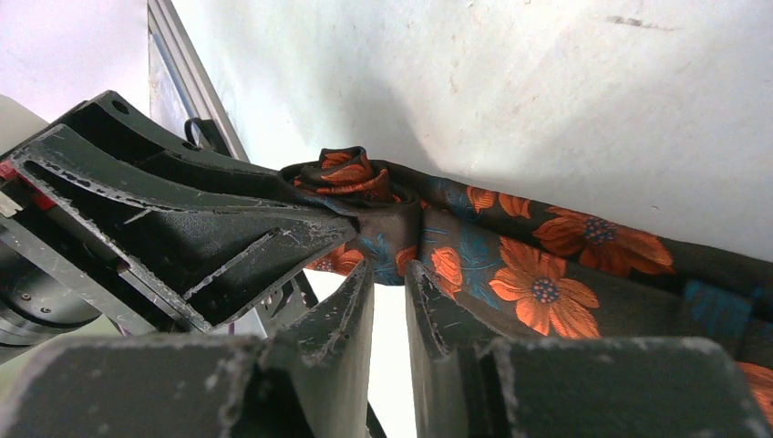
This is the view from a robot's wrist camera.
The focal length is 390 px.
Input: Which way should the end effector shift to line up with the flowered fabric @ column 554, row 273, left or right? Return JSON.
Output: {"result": "right"}
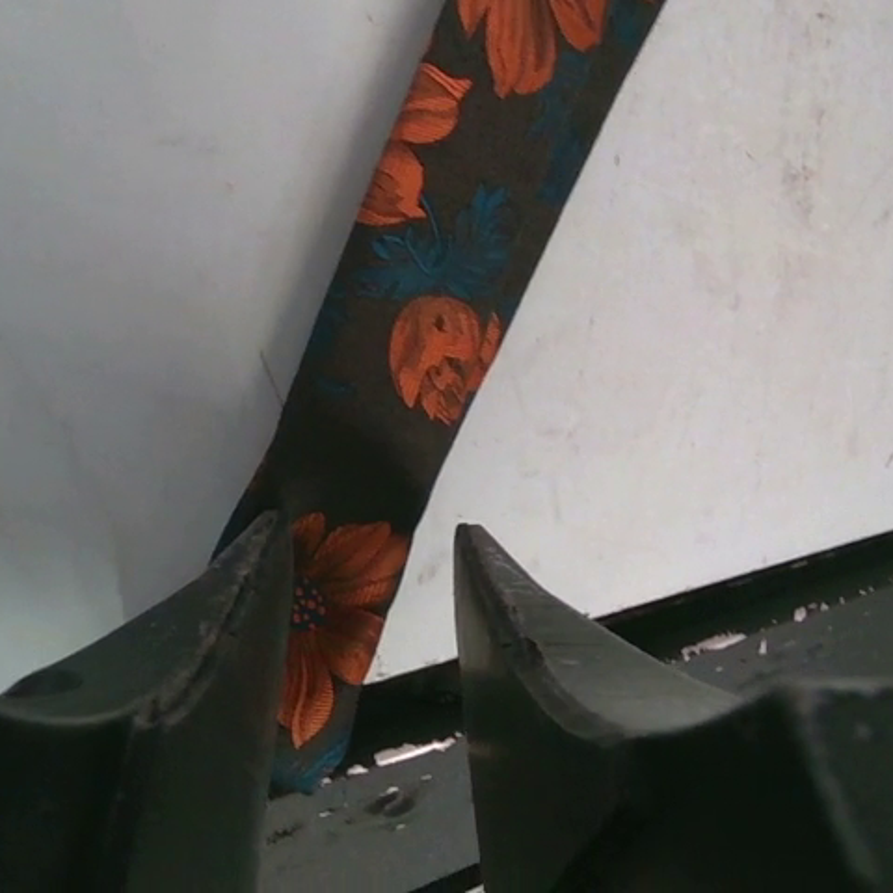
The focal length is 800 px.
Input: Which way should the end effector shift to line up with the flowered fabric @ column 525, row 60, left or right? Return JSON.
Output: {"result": "right"}
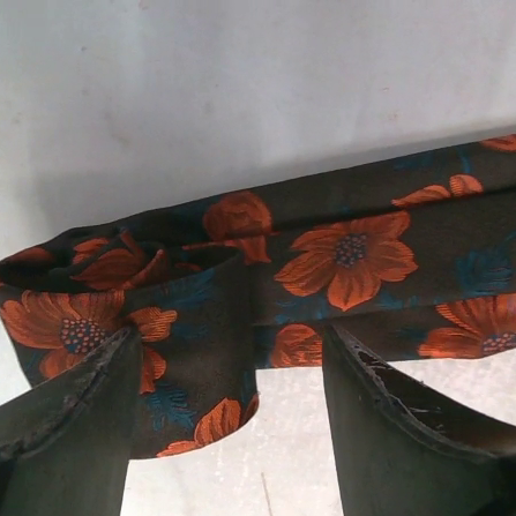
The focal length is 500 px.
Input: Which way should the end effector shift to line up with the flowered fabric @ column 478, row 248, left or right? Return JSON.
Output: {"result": "right"}
